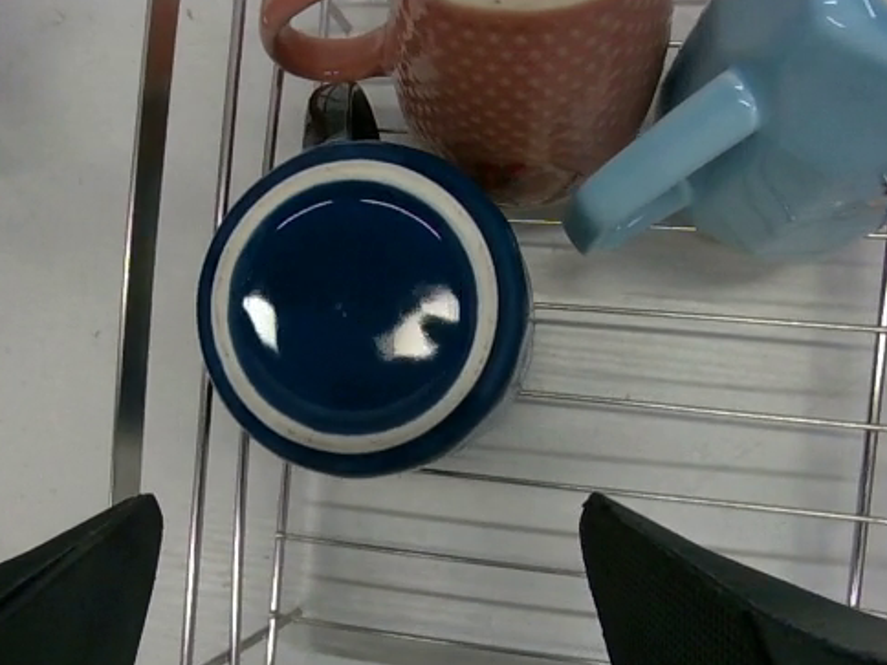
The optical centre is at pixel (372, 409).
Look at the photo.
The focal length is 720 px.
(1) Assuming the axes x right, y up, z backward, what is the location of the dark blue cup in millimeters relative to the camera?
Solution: (-1, 26, -172)
